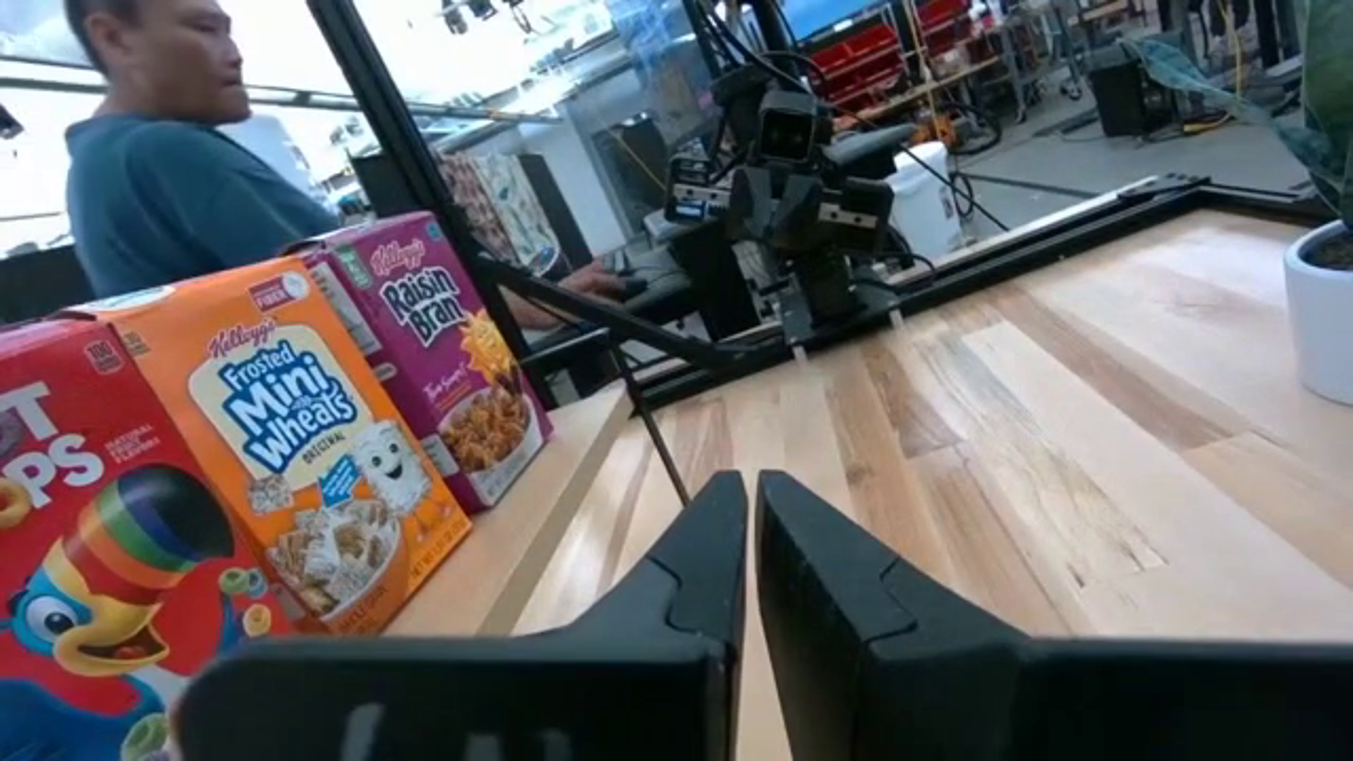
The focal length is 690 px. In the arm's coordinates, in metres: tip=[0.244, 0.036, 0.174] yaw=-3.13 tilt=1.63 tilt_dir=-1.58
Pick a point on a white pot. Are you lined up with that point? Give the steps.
White pot: at (1318, 286)
Where the gripper would land, going straight down: below the image
Gap right in the image ~ 0.282 m
Gap up in the image ~ 0.245 m
Image right, in the arm's axes = (cos(yaw), sin(yaw)) = (cos(-3.13), sin(-3.13)) = (-1.000, -0.012)
Image up, in the arm's axes = (-sin(yaw), cos(yaw)) = (0.012, -1.000)
Move = gap right * image right + gap up * image up = 0.282 * (-1.000, -0.012) + 0.245 * (0.012, -1.000) = (-0.279, -0.248) m
Goal = tip + move = (0.244, 0.036) + (-0.279, -0.248) = (-0.035, -0.212) m
Length of the move = sqrt((-0.279)**2 + (-0.248)**2) = 0.373 m
Lined up (within 0.02 m)? 0.373 >= 0.02, so no
